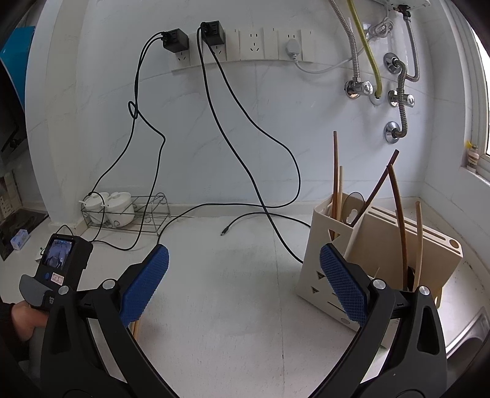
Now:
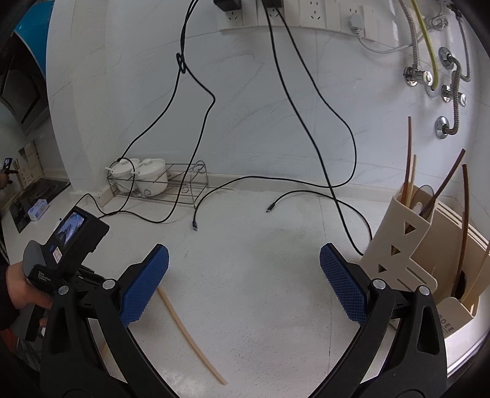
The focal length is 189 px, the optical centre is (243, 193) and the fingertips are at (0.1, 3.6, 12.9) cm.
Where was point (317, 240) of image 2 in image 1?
[267, 257]
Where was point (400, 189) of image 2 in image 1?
[330, 200]
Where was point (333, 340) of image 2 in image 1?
[285, 345]
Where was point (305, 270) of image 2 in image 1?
[255, 284]
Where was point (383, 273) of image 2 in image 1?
[323, 279]
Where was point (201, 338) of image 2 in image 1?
[166, 347]
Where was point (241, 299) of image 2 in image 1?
[198, 313]
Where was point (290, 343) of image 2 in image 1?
[243, 349]
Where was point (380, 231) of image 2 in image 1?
[310, 241]
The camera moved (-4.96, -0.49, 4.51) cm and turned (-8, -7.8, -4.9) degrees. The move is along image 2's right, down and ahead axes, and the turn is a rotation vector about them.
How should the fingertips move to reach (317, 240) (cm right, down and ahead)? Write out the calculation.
In image 1: (267, 257)
Lens distortion: too large to triangulate
Estimated depth ≈ 33.4 cm
Right of the camera ≈ 14.2 cm
Down from the camera ≈ 9.1 cm
From the fingertips = (right, down, depth) − fingertips = (14.2, 9.1, 33.4) − (0.1, 3.6, 12.9) = (14.1, 5.5, 20.5) cm
Between the fingers? no
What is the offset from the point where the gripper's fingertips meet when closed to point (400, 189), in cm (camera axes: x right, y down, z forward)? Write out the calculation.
In image 1: (330, 200)
Lens distortion: too large to triangulate
Estimated depth ≈ 17.5 cm
Right of the camera ≈ 19.6 cm
Down from the camera ≈ -0.4 cm
From the fingertips = (right, down, depth) − fingertips = (19.6, -0.4, 17.5) − (0.1, 3.6, 12.9) = (19.5, -4.0, 4.6) cm
Between the fingers? no
